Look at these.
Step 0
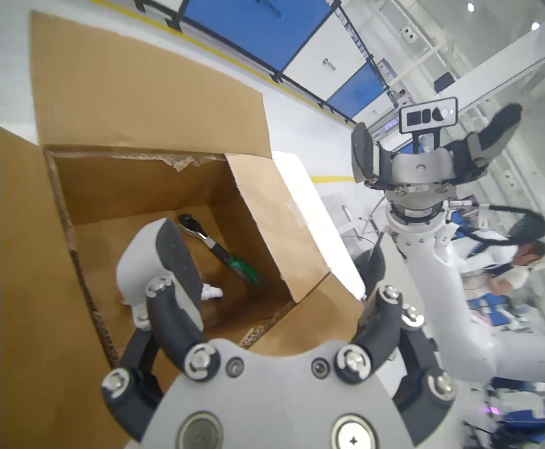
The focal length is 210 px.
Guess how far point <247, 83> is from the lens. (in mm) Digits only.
2228
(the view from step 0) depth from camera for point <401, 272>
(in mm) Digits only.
93
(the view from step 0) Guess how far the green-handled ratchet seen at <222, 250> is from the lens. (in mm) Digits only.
387
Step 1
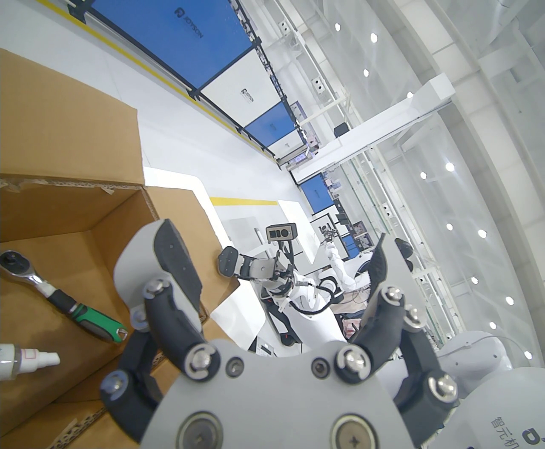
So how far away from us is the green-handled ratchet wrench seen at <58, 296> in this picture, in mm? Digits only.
262
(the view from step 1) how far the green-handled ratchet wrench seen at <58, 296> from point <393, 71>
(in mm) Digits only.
6786
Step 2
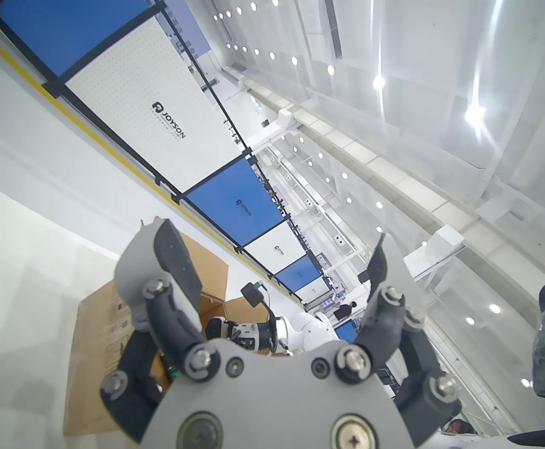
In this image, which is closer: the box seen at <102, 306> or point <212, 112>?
box seen at <102, 306>
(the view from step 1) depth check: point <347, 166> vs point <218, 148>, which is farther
point <347, 166>
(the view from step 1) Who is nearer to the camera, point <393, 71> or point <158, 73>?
point <158, 73>
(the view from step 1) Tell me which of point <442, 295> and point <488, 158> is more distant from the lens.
point <442, 295>
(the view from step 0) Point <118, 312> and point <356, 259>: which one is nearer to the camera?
point <118, 312>
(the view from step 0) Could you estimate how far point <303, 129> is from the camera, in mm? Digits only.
2804
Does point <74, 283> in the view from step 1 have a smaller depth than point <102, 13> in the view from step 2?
Yes.
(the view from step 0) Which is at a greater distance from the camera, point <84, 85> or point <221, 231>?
point <221, 231>
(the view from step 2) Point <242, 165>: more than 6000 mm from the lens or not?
No.
